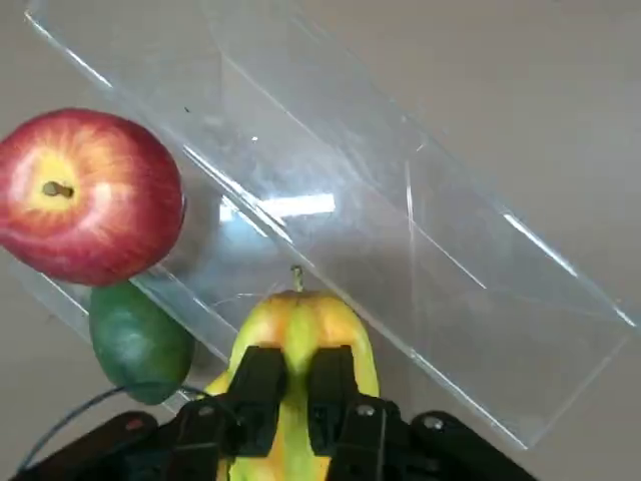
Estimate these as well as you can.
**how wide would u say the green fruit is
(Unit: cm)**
5.2

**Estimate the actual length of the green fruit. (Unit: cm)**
7.8

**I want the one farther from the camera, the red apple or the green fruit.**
green fruit

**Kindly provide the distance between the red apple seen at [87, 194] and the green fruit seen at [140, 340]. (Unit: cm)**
11.3

